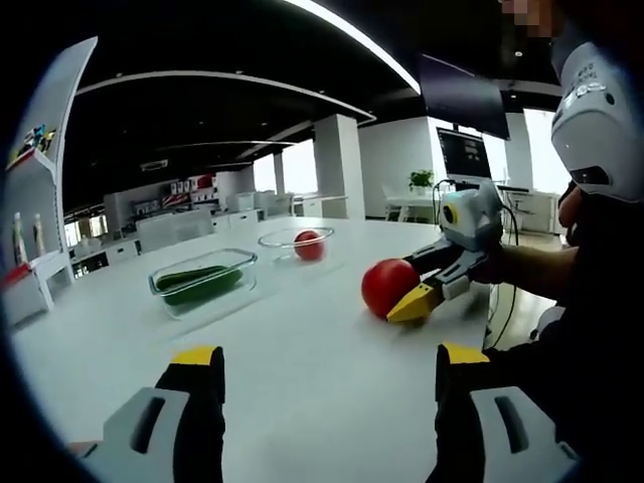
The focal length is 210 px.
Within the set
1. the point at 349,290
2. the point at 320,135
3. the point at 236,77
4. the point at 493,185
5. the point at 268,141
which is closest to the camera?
the point at 493,185

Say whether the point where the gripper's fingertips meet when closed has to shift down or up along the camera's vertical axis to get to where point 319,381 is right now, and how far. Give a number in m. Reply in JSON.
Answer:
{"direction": "down", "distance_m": 0.074}

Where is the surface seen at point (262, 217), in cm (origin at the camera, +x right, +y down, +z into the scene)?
(-90.1, -35.8, 275.7)

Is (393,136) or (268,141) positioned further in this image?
(268,141)

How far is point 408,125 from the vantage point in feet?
13.426

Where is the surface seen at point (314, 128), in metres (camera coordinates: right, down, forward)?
(-0.330, -2.634, 4.313)

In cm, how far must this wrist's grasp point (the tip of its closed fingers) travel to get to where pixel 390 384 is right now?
9.4

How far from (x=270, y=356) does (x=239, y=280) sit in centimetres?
23.2

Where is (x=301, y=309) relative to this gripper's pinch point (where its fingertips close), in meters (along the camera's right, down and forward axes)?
(-0.037, 0.041, 0.166)

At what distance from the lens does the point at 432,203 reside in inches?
82.04

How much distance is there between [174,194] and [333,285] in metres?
7.501

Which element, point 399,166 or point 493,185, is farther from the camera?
point 399,166

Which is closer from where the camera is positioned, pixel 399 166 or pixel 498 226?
pixel 498 226

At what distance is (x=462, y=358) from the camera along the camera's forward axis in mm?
73

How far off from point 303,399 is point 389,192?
2854 mm

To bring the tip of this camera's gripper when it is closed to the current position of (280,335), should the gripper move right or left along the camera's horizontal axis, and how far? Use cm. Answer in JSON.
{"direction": "left", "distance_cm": 5.6}

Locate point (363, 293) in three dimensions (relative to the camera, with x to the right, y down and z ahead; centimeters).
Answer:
(4.3, 6.0, 25.3)

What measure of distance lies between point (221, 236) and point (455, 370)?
3.355 ft

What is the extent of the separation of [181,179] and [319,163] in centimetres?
475.3

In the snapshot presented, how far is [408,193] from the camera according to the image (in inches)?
107.42

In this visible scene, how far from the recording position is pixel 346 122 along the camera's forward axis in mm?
4089

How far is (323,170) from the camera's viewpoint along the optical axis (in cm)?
444.9

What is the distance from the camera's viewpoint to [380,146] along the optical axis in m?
4.675

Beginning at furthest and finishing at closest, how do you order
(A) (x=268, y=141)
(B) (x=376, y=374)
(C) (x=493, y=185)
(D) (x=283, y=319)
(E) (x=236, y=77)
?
(A) (x=268, y=141) > (E) (x=236, y=77) > (D) (x=283, y=319) > (C) (x=493, y=185) > (B) (x=376, y=374)

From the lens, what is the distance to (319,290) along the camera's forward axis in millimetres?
343

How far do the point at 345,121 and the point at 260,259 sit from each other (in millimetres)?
4472

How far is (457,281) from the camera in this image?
0.193m
